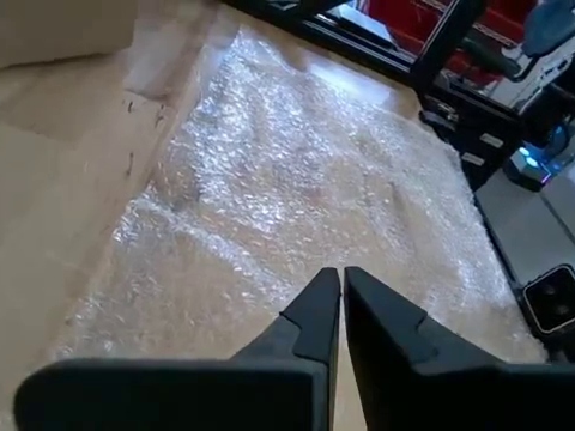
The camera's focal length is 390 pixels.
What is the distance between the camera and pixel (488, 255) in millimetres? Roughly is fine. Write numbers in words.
three hundred forty-eight millimetres
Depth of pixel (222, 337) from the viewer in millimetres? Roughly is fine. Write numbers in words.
one hundred ninety-four millimetres
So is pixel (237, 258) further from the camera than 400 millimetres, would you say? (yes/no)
no
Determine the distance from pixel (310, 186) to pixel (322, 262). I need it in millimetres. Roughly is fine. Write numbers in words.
seventy-seven millimetres
